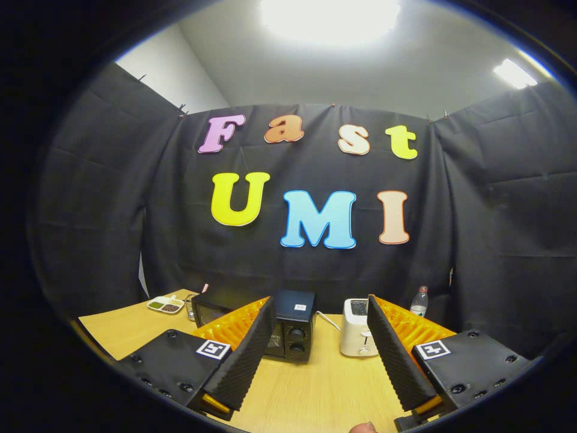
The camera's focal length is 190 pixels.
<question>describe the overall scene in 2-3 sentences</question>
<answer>A fisheye view shows two black gripper fingers with orange inner pads and square markers over a light wooden table. A black box-shaped item, a white appliance, a bottle and a few small items sit on the table. Behind them, black curtains carry colorful letters spelling "Fast UMI", with bright ceiling lights above.</answer>
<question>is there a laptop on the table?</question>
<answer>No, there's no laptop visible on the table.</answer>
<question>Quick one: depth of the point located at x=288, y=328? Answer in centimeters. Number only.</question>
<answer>37.4</answer>
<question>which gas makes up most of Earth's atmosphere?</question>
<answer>Nitrogen</answer>
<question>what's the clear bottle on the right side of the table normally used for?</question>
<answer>Holding drinks or other liquids</answer>
